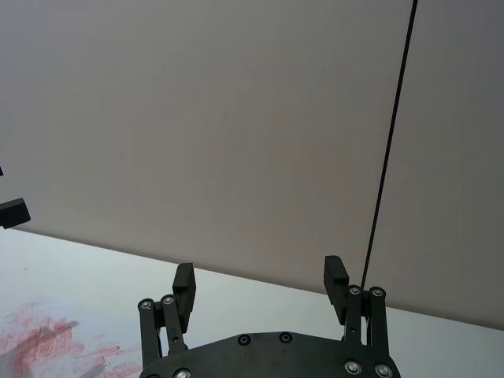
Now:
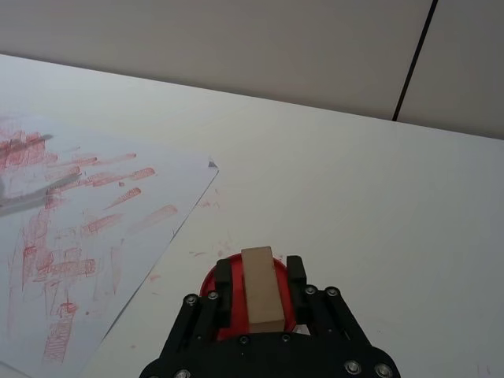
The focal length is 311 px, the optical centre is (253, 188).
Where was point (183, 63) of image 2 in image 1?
[188, 248]
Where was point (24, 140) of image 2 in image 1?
[52, 328]
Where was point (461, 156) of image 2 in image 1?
[413, 333]
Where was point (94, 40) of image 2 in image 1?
[114, 227]
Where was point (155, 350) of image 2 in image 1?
out of view
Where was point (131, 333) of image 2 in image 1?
out of view
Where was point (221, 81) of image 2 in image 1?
[219, 263]
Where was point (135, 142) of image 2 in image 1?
hidden
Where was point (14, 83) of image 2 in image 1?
[41, 265]
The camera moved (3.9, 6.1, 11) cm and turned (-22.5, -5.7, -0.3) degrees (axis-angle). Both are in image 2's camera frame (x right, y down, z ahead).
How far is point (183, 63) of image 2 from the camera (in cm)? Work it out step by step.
In image 1: (188, 248)
Lens distortion: small
With the camera's turn undone = (188, 248) rotated by (22.5, 5.7, 0.3) degrees = (220, 124)
Parallax in y = 124 - 63 = 61 px
Pixels from centre = 124 - 188 = -64 px
Depth = (focal length * move down - pixels from centre * move ahead) / parallax = (311 * 6.1 - (-64) * 11) / 61 = (1897.1 - (-704)) / 61 = 2601.1 / 61 = 42.6 cm
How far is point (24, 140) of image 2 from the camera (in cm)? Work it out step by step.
In image 1: (52, 328)
Lens distortion: small
With the camera's turn undone = (52, 328) rotated by (22.5, 5.7, 0.3) degrees = (108, 193)
Parallax in x = 108 - 24 = 84 px
Pixels from centre = 108 - 253 = -145 px
Depth = (focal length * move right - pixels from centre * move ahead) / parallax = (311 * 3.9 - (-145) * 11) / 84 = (1212.9 - (-1595)) / 84 = 2807.9 / 84 = 33.4 cm
